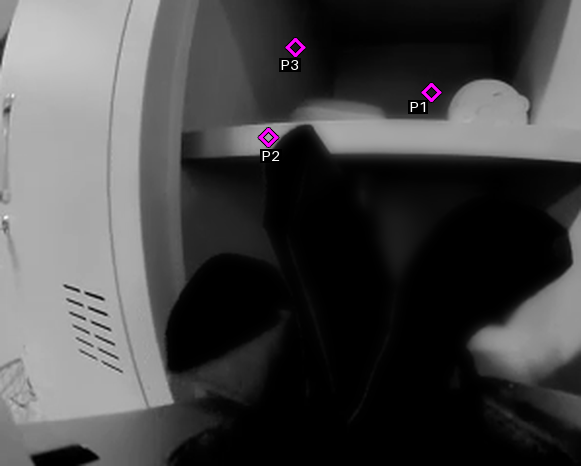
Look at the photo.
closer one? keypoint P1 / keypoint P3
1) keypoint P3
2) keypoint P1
1
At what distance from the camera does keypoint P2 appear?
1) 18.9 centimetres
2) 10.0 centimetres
1
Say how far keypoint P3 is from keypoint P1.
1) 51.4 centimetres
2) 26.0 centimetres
2
